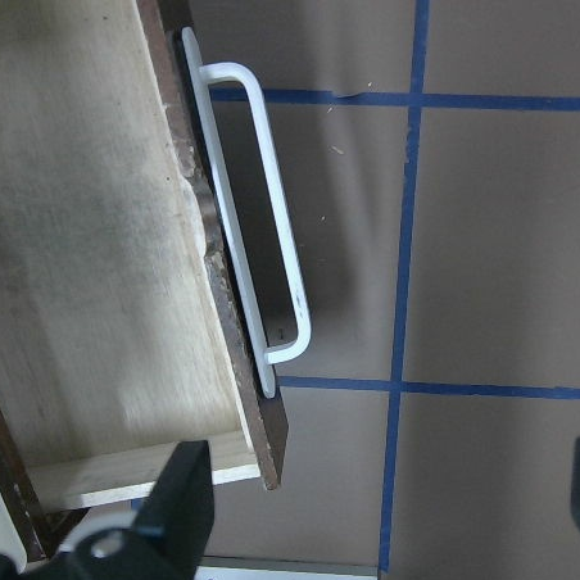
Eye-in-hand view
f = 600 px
Own-frame vertical gripper shift toward the white handle seen at (227, 71)	up
the white handle seen at (227, 71) forward offset from the fingertips along the tool axis	18.1 cm
